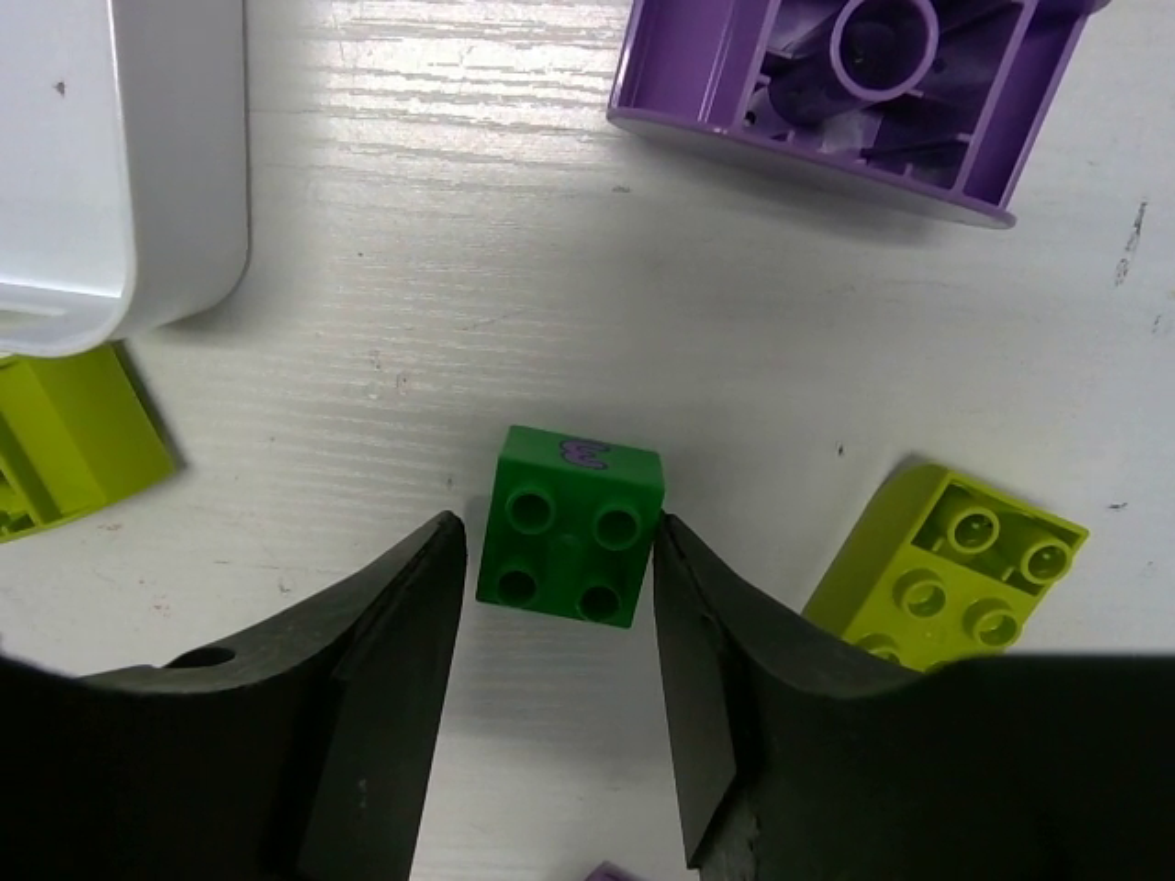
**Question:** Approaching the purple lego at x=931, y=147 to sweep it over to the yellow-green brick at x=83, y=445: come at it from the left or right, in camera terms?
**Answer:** right

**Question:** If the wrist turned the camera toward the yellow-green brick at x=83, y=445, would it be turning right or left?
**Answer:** left

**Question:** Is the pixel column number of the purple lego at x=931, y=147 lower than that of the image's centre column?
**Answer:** no

